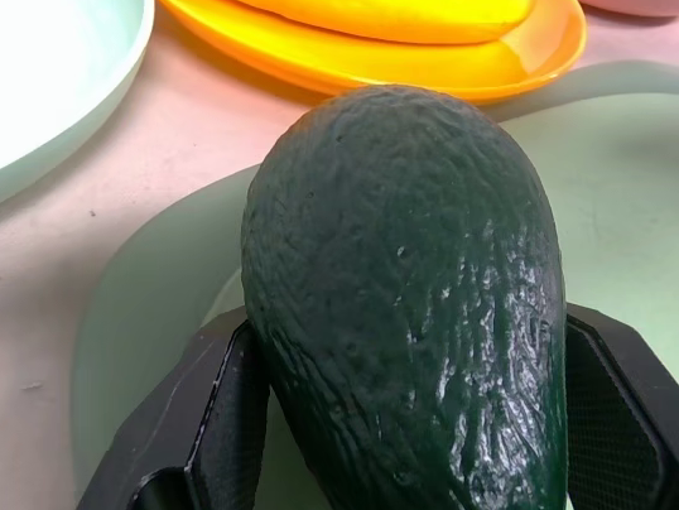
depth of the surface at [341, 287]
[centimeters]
7.0 cm
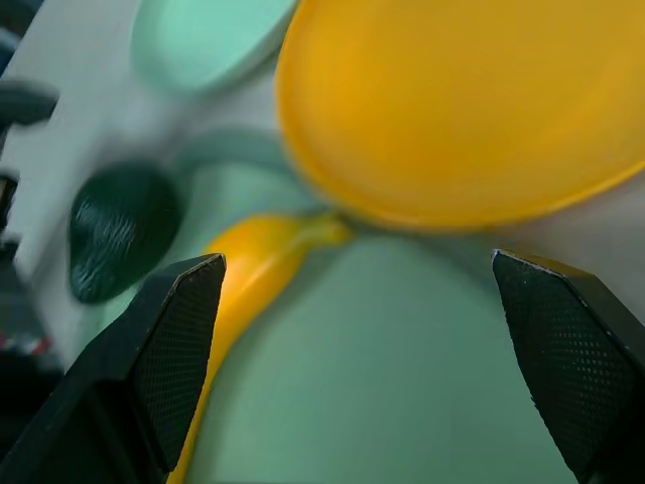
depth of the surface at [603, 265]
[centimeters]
12.3 cm
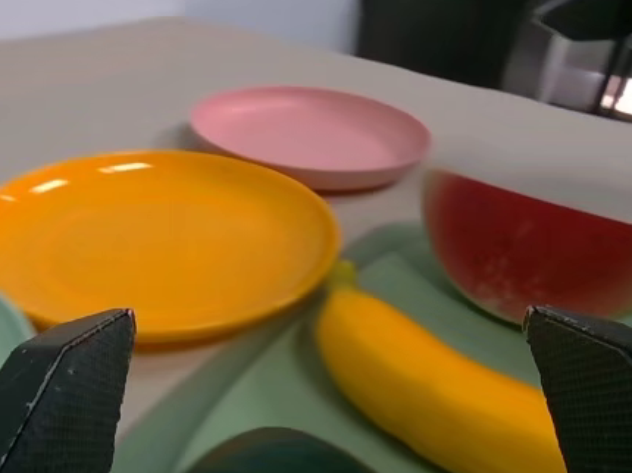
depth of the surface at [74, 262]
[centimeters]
29.0 cm
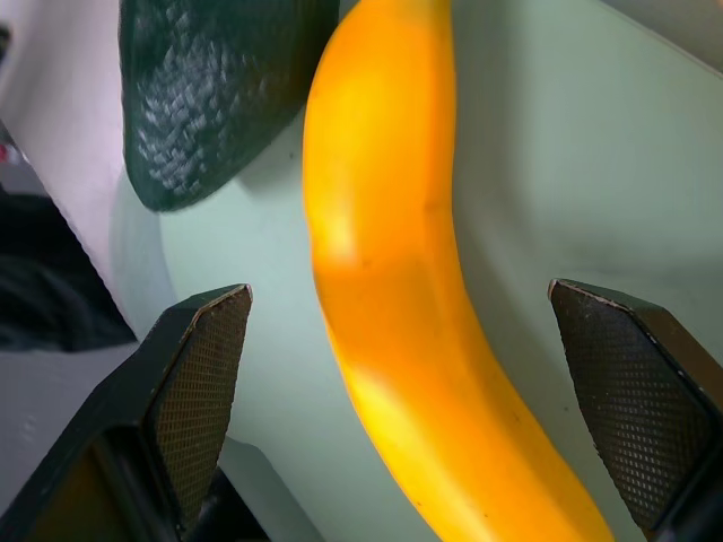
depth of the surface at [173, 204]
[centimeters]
13.3 cm
